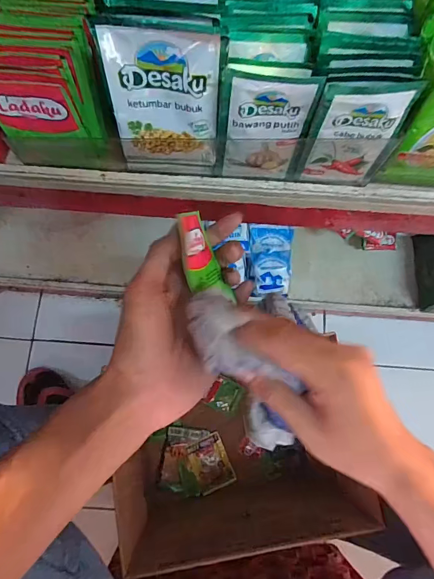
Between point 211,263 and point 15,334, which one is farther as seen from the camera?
point 15,334

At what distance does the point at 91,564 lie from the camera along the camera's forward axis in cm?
33.8

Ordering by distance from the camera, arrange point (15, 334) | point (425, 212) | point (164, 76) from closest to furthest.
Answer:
point (164, 76) → point (425, 212) → point (15, 334)

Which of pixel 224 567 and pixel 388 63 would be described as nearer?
pixel 388 63

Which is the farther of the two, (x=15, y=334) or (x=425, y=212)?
(x=15, y=334)

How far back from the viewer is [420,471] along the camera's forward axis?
243mm

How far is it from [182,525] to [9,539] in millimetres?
533

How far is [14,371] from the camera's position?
83.8 cm

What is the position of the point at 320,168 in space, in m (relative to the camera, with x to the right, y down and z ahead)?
(0.085, -0.099, 0.311)

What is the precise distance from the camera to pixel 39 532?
231 mm

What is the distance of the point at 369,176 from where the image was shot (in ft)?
1.05

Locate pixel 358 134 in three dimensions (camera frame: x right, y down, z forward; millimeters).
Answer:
(101, -111, 270)

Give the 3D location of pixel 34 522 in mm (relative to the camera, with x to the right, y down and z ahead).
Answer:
(-108, 138, 224)

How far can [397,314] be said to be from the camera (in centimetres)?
75.3

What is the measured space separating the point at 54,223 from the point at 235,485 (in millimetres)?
632

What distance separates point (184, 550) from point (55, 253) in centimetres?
60.9

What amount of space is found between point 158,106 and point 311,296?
0.56 m

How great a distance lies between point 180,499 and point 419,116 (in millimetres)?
692

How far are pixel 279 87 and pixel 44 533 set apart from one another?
1.044 ft

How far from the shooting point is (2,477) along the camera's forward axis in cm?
22.1

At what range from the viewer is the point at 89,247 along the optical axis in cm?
80.6

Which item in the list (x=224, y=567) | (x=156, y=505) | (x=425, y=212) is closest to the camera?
(x=425, y=212)

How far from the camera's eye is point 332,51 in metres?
0.25
